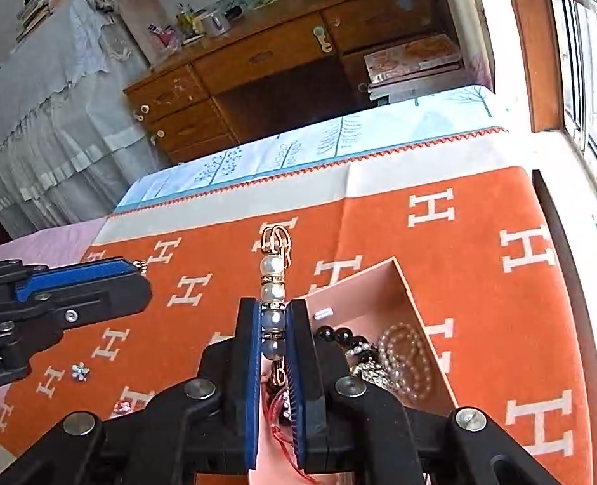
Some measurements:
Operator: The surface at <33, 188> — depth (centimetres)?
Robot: 186.9 centimeters, roughly.
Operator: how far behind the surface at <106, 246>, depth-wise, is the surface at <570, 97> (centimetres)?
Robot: Just about 21.1 centimeters.
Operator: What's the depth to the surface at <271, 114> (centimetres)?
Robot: 150.2 centimeters.
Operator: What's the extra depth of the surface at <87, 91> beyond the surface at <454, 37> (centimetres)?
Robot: It's 56.7 centimeters deeper.
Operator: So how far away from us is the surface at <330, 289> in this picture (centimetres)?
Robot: Maybe 29.4 centimeters.
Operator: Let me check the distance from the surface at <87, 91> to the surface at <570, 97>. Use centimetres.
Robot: I get 180.9 centimeters.
